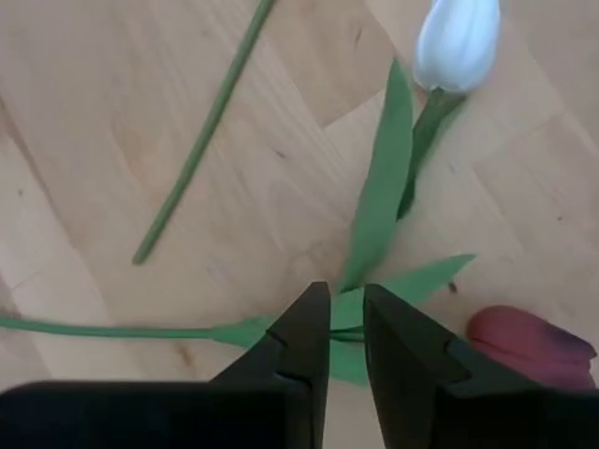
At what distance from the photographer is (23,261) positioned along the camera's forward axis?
21.8cm

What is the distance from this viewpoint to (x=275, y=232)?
19.3cm

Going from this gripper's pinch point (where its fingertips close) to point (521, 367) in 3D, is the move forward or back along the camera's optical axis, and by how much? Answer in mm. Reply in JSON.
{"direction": "forward", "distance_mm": 41}

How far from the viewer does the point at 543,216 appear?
17.1 cm

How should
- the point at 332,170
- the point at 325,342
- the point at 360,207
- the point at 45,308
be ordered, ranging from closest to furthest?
1. the point at 325,342
2. the point at 360,207
3. the point at 332,170
4. the point at 45,308

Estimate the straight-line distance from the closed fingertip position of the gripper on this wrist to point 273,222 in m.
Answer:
0.090

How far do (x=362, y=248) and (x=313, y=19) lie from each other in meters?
0.114

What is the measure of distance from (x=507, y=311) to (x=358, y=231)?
0.222 feet

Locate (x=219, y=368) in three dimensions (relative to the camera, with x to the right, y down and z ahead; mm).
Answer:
(-39, 71, 197)

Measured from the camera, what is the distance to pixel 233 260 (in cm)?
19.6

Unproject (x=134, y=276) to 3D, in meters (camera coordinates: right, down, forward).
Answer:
(-0.084, 0.026, 0.206)

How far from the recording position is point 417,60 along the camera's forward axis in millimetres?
164

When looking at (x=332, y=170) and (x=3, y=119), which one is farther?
(x=3, y=119)

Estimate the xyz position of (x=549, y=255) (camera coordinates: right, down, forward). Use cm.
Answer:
(10.9, 1.3, 17.0)

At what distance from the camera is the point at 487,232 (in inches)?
6.90

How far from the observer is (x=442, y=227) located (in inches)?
7.04

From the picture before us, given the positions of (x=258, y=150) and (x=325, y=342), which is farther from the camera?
(x=258, y=150)

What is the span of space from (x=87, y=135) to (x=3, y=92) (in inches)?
2.33

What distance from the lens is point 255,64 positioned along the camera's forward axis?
19.7 cm

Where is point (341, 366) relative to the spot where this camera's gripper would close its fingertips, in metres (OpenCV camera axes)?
(0.005, 0.043, 0.067)

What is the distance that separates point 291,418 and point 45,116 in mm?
240

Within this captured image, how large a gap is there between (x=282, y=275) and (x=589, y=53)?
16.8cm

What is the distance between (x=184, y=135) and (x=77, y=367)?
133mm

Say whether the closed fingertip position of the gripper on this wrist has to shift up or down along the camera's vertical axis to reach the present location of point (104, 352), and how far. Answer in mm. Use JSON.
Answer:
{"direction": "down", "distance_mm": 47}

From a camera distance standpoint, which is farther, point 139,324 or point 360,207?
point 139,324

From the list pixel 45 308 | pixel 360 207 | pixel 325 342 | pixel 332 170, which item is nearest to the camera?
pixel 325 342

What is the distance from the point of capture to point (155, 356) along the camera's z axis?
20.3 centimetres
